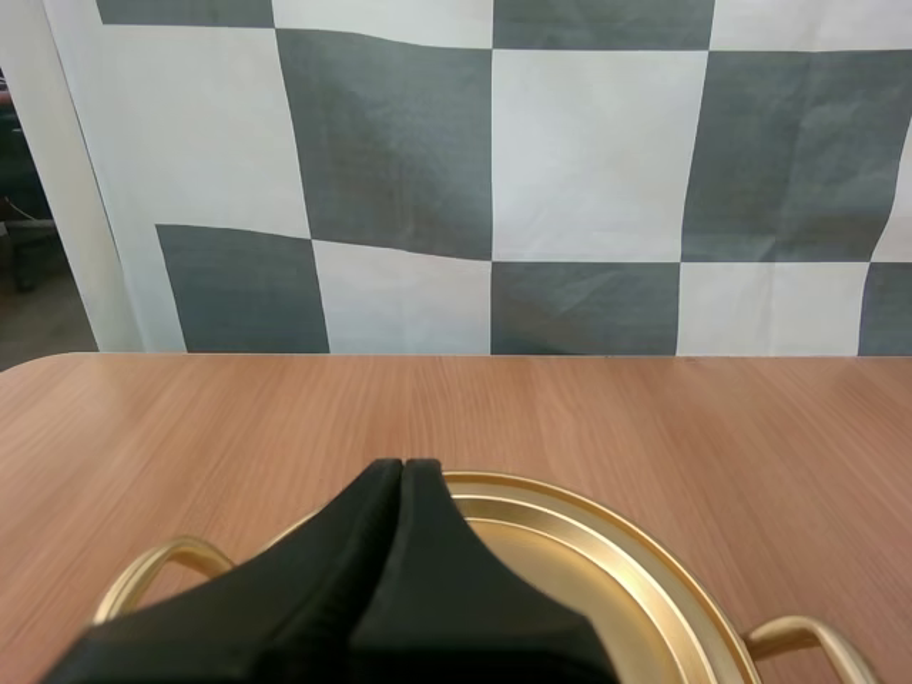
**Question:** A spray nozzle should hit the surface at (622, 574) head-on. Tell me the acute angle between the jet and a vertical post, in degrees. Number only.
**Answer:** 49

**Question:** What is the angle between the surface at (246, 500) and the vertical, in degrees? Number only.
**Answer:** 90

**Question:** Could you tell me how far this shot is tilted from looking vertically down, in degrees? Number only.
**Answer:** 61

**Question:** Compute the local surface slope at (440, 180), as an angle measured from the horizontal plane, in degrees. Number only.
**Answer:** 81

